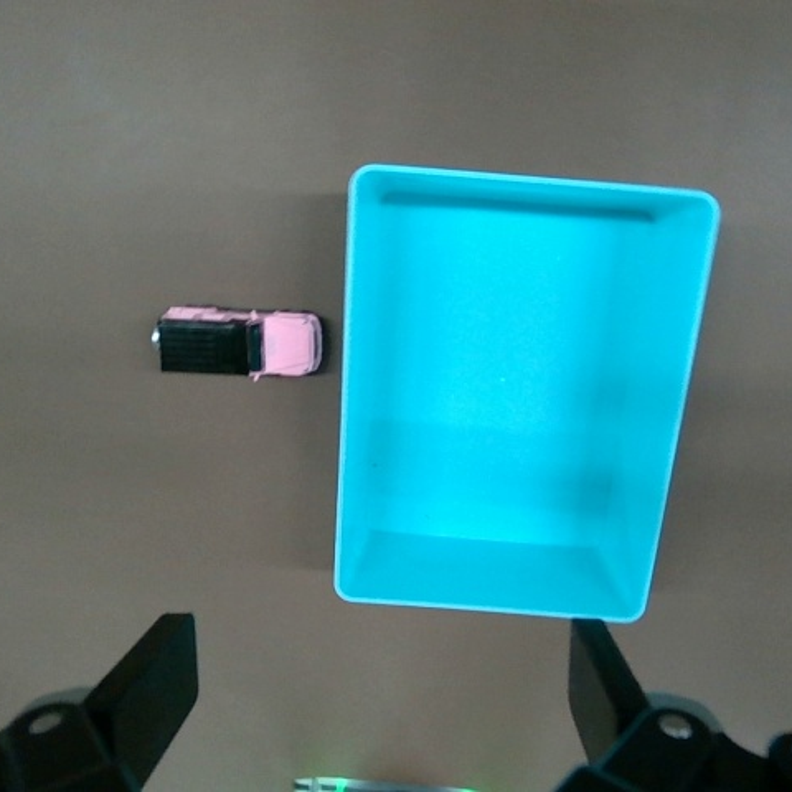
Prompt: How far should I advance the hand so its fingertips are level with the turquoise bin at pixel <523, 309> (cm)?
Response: ~37.7 centimeters

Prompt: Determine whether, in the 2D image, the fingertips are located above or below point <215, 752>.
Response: above

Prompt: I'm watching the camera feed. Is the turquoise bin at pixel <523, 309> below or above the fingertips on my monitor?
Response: above

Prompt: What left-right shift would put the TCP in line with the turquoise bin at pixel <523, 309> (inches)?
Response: right 3.6 inches

